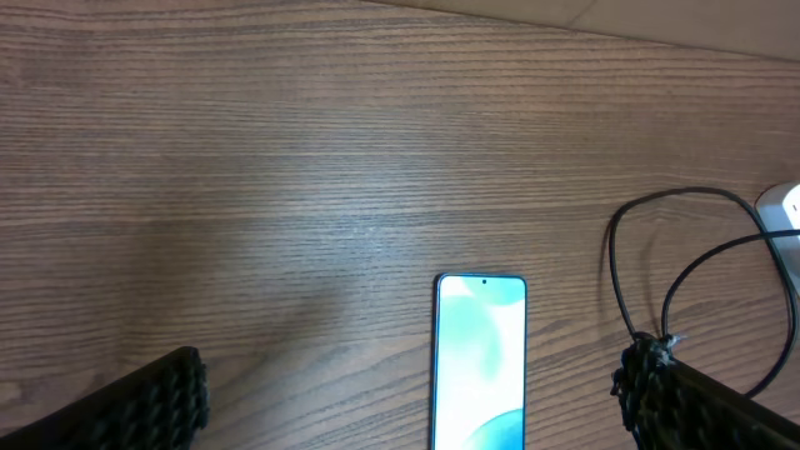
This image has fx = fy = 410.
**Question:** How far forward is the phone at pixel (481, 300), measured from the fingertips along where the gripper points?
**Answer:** Roughly 18.1 cm.

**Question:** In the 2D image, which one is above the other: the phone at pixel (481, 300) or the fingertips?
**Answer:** The phone at pixel (481, 300) appears above the fingertips in the 2D image.

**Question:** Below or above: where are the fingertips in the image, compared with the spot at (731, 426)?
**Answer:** In the image, the fingertips are above the spot at (731, 426).

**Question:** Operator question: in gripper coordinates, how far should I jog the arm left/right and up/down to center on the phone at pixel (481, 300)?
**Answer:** You'd move 6.1 cm right and 11.4 cm down.

